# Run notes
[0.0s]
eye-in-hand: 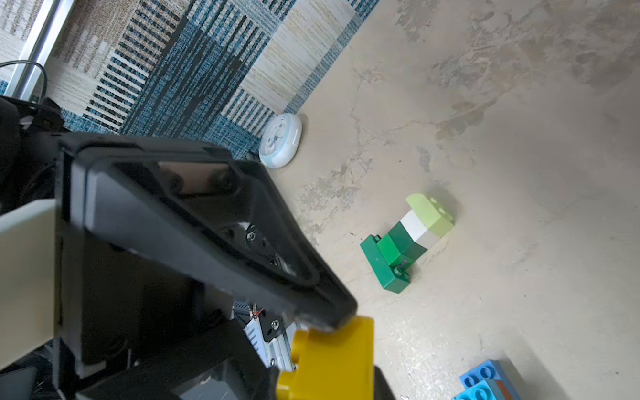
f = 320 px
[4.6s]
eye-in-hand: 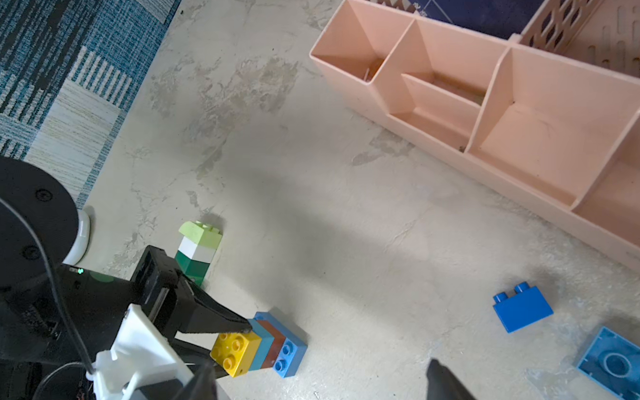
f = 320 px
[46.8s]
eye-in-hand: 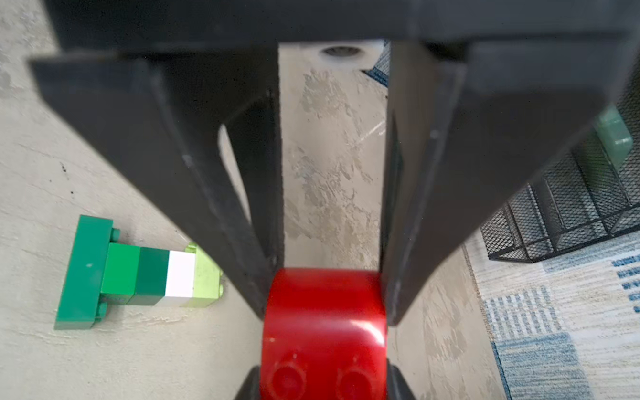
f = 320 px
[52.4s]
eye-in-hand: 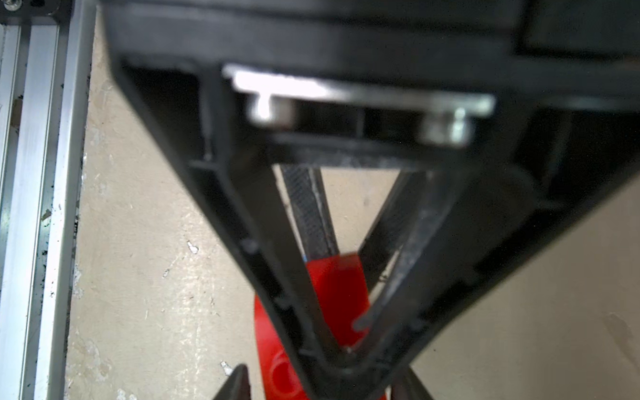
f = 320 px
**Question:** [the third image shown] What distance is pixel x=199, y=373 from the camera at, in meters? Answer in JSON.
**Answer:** {"result_m": 0.245}

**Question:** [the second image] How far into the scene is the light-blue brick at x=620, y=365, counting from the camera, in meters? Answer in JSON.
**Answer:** {"result_m": 0.198}

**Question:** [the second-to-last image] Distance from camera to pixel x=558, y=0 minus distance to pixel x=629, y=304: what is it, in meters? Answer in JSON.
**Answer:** {"result_m": -0.400}

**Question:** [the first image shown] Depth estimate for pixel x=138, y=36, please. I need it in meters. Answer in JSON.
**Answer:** {"result_m": 0.561}

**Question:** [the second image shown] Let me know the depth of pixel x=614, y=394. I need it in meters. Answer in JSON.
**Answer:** {"result_m": 0.194}

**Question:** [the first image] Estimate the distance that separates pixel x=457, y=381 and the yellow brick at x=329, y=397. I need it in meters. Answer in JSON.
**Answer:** {"result_m": 0.281}

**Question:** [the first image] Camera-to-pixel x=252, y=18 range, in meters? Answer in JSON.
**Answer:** {"result_m": 0.604}

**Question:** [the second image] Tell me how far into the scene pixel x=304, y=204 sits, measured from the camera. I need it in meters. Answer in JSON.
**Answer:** {"result_m": 0.382}

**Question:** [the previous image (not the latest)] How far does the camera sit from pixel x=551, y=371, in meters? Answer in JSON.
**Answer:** {"result_m": 0.484}

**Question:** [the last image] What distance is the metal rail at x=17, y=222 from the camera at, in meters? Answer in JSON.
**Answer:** {"result_m": 0.231}

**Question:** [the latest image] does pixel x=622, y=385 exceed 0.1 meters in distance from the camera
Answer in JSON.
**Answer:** {"result": true}

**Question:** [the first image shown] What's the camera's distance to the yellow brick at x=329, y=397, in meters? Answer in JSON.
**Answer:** {"result_m": 0.075}

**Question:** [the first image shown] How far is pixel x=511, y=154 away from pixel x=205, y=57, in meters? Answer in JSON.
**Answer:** {"result_m": 0.542}

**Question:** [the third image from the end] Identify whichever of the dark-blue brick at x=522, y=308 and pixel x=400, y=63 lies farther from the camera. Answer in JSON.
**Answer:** {"result": "pixel x=400, y=63"}

